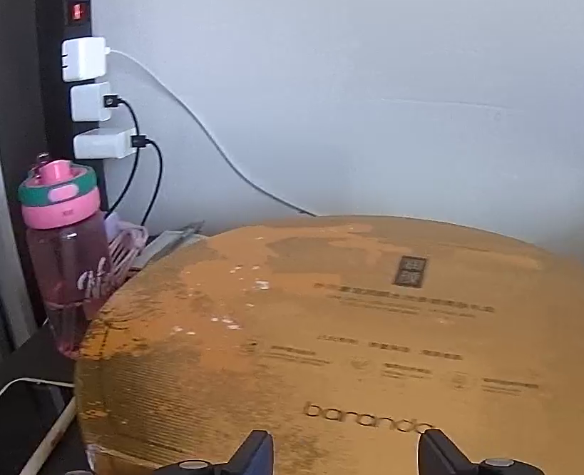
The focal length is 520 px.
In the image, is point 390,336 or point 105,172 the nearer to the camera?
point 390,336

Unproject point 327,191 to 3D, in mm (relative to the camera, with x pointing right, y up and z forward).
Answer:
(42, 55, 637)

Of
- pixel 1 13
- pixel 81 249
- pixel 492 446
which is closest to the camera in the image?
pixel 492 446

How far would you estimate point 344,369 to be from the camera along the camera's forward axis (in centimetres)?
26.1

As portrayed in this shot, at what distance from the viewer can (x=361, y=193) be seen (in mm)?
626

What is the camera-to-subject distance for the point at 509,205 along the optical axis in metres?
0.580

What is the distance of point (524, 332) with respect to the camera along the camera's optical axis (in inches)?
11.24

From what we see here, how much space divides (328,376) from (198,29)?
48.8 cm

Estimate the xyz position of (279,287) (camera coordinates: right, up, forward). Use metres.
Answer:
(-0.008, -0.032, 0.339)

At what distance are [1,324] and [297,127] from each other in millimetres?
427

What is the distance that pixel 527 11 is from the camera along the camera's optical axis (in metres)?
0.497

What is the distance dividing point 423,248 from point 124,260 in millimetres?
320

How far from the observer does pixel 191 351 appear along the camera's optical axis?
0.903 ft

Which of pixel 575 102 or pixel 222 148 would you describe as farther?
pixel 222 148

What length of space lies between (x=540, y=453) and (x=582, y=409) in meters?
0.043

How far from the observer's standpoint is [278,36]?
0.581 metres

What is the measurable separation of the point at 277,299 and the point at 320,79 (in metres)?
0.344

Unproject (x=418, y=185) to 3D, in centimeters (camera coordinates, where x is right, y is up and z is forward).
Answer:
(14.4, 6.2, 60.2)

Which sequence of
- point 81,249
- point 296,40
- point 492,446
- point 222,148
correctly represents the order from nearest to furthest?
point 492,446, point 81,249, point 296,40, point 222,148

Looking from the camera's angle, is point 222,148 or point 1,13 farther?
point 222,148

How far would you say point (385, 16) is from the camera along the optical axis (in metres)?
0.543

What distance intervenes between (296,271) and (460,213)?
313mm

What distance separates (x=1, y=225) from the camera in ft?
1.740
